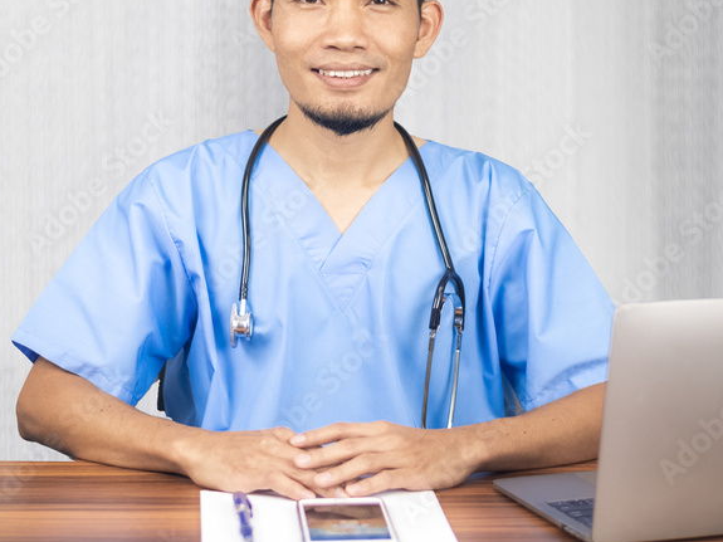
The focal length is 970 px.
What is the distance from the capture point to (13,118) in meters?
2.20

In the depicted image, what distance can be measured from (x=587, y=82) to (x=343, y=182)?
950 millimetres

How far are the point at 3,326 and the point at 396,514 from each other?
1.51 m

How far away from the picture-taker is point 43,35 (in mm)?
2187

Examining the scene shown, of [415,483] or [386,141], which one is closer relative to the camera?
[415,483]

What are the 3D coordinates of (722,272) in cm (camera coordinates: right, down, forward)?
(87, 0, 233)

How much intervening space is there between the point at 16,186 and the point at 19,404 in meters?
0.98

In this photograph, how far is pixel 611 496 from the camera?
923mm

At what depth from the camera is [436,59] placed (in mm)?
2232

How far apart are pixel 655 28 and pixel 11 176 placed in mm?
1533

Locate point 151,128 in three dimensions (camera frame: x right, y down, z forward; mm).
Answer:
(-482, -326, 2219)

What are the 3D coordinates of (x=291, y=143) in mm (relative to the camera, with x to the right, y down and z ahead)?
(-116, -209, 1587)

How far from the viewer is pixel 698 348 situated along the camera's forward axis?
35.1 inches

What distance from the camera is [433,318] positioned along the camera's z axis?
1.42 m

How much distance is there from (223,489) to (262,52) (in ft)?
4.46

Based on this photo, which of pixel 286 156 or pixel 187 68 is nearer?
pixel 286 156

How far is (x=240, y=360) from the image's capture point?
151 centimetres

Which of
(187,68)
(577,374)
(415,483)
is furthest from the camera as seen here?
(187,68)

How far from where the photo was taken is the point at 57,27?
7.17 feet

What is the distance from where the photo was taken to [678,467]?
0.92m

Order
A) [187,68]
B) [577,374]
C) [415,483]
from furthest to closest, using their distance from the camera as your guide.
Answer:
[187,68], [577,374], [415,483]

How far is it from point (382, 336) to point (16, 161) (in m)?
1.14

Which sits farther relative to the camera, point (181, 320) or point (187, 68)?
point (187, 68)
